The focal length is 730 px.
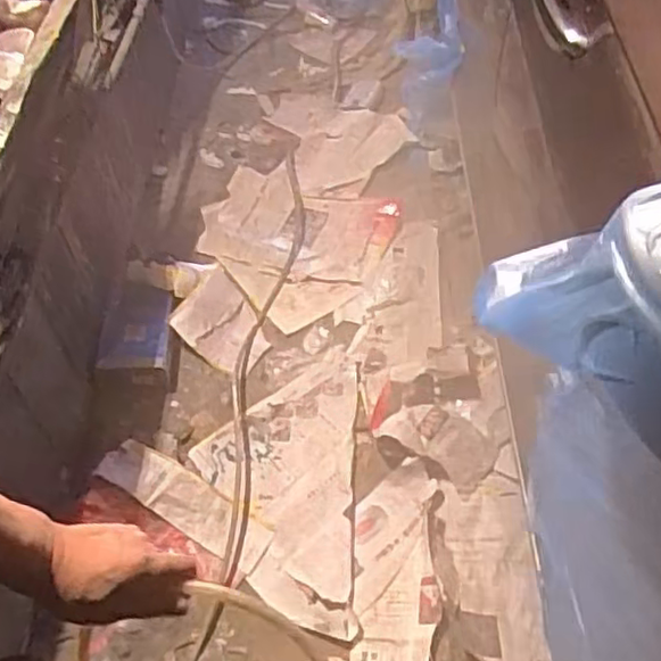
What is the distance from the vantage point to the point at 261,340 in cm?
194.1

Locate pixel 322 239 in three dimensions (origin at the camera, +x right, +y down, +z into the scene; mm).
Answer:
(-25, -278, 2218)

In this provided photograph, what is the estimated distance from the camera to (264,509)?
1.62 m

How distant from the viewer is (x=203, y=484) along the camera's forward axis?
5.357 ft

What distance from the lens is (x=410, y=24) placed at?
2.61 metres

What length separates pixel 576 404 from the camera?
0.83 m

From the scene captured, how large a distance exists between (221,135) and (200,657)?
5.793 feet

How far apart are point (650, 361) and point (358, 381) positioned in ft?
4.76

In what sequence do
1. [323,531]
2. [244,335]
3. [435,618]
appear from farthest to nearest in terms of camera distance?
[244,335]
[323,531]
[435,618]

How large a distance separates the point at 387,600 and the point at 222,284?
956 millimetres

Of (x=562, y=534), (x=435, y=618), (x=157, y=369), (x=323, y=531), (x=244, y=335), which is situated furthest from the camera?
(x=244, y=335)

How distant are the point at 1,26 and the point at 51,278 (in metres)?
0.55

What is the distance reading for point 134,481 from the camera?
1.60m

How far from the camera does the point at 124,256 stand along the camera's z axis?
1.82 meters

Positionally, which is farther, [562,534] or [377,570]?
[377,570]

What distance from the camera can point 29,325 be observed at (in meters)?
1.67

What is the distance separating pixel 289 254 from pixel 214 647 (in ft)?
3.71

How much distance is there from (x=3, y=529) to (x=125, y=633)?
99.5 cm

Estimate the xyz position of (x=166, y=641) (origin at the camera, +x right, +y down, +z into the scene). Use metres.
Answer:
(-0.319, 0.602, 1.446)

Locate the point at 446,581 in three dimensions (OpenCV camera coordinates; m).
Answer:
(0.231, 0.500, 1.482)

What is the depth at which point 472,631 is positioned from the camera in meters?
1.42

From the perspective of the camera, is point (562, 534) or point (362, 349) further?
point (362, 349)

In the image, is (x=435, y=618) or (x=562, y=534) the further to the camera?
(x=435, y=618)
